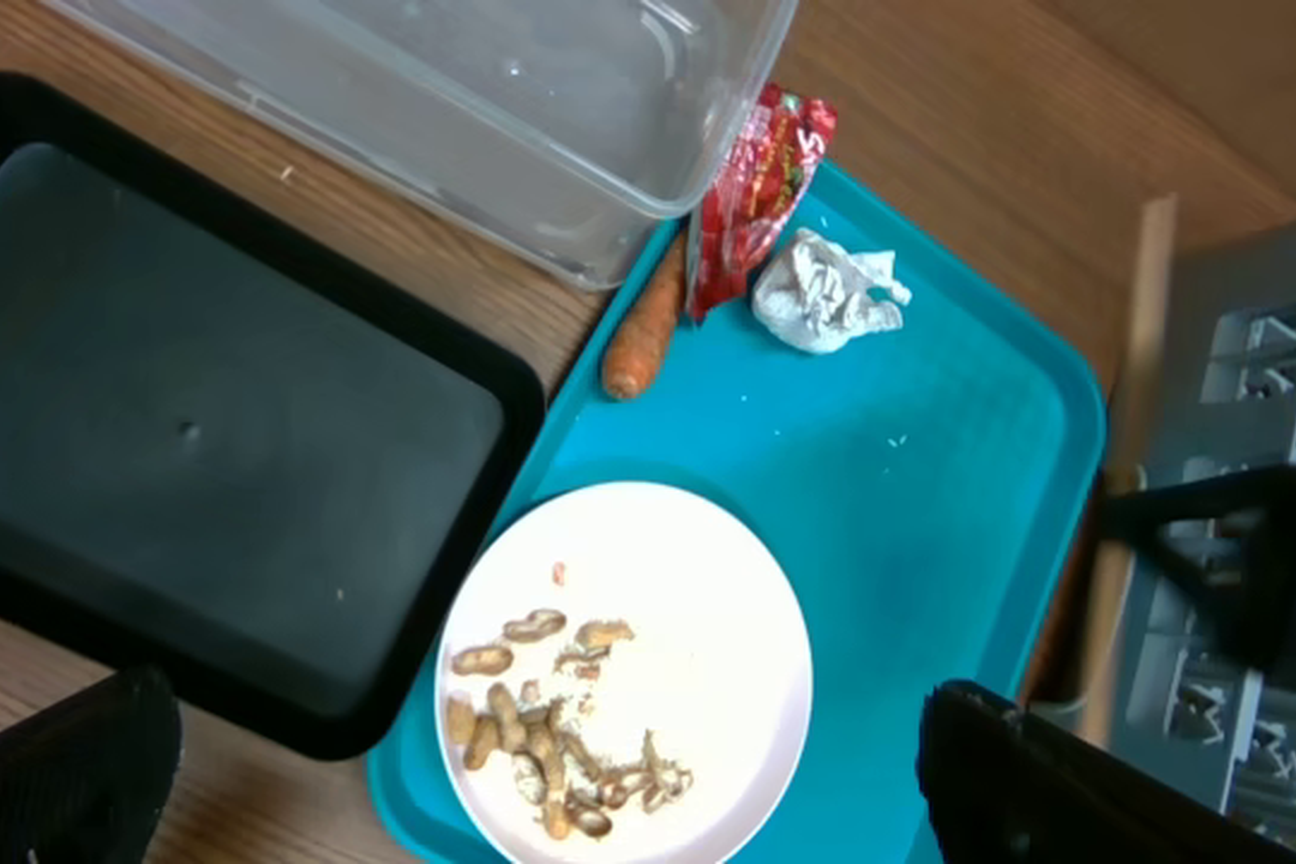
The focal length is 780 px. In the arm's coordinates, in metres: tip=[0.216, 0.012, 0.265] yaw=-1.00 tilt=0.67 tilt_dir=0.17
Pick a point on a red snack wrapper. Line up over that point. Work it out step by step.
Red snack wrapper: at (750, 202)
Going straight down, the gripper lands at: (369, 594)
Offset right in the image ≈ 0.182 m
Offset up in the image ≈ 0.200 m
Image right, in the arm's axes = (cos(yaw), sin(yaw)) = (cos(-1.00), sin(-1.00)) = (0.540, -0.841)
Image up, in the arm's axes = (-sin(yaw), cos(yaw)) = (0.841, 0.540)
Move = offset right · image right + offset up · image up = 0.182 · (0.540, -0.841) + 0.200 · (0.841, 0.540) = (0.266, -0.045) m
Goal = tip + move = (0.216, 0.012) + (0.266, -0.045) = (0.482, -0.033) m
Length of the move = √(0.266² + (-0.045)²) = 0.270 m
Lined up to begin with (within 0.02 m)? 0.270 ≥ 0.02, so no
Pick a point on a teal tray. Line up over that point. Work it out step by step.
Teal tray: at (898, 452)
Going straight down, the gripper lands at: (369, 594)
Offset right in the image ≈ 0.289 m
Offset up in the image ≈ 0.077 m
Image right, in the arm's axes = (cos(yaw), sin(yaw)) = (cos(-1.00), sin(-1.00)) = (0.540, -0.841)
Image up, in the arm's axes = (-sin(yaw), cos(yaw)) = (0.841, 0.540)
Move = offset right · image right + offset up · image up = 0.289 · (0.540, -0.841) + 0.077 · (0.841, 0.540) = (0.221, -0.201) m
Goal = tip + move = (0.216, 0.012) + (0.221, -0.201) = (0.437, -0.189) m
Length of the move = √(0.221² + (-0.201)²) = 0.299 m
Lined up to begin with (within 0.02 m)? 0.299 ≥ 0.02, so no
